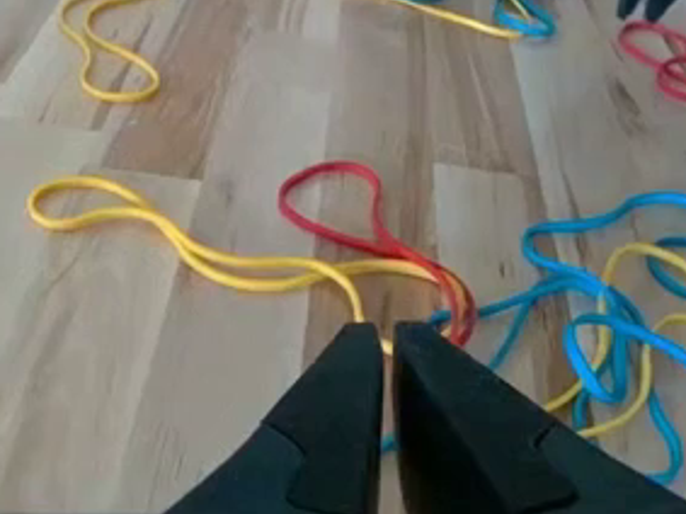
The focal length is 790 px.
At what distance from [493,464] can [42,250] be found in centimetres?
21.7

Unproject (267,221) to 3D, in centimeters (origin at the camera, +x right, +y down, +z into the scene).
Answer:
(-2.7, -1.3, 27.9)

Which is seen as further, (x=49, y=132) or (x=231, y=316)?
(x=49, y=132)

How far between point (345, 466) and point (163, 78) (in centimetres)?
29.3

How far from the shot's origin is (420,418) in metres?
0.086

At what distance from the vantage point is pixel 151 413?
0.218 metres

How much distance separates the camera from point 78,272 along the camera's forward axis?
0.250 meters

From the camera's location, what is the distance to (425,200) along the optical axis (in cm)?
29.9

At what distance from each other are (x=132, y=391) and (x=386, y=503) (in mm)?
77

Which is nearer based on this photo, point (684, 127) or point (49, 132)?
point (49, 132)

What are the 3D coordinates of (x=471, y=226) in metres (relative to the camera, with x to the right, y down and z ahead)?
(0.047, -0.011, 0.292)

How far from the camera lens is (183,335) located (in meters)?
0.238

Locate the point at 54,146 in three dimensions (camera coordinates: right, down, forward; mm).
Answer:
(-109, -42, 291)

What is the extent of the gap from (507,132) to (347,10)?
115 millimetres

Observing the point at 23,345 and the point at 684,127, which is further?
the point at 684,127

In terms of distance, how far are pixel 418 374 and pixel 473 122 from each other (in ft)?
0.875

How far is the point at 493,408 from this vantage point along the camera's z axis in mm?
79

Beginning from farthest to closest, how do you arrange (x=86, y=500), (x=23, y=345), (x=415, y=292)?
(x=415, y=292)
(x=23, y=345)
(x=86, y=500)

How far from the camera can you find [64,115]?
0.307 metres

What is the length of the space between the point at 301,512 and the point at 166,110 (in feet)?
0.916

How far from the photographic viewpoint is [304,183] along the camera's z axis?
0.296 m

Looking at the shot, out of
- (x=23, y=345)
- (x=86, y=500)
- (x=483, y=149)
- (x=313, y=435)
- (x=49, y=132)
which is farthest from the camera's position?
(x=483, y=149)

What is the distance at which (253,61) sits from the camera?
1.154 ft
